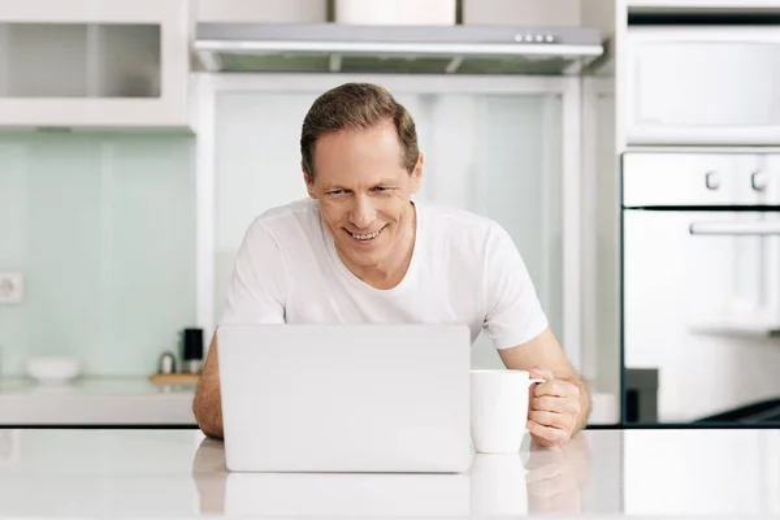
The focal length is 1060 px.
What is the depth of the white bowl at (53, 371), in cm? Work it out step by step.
Opposite edges: (25, 369), (80, 369)
Actual span ≈ 15.3 cm
Span in the image = 80 - 25 = 55 px
Distance from the camera = focal length × actual span / span in the image = 1060 × 15.3 / 55 = 294.9 cm
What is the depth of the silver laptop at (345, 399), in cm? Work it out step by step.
Opposite edges: (221, 399), (469, 399)
Actual span ≈ 28.6 cm
Span in the image = 469 - 221 = 248 px
Distance from the camera = focal length × actual span / span in the image = 1060 × 28.6 / 248 = 122.2 cm
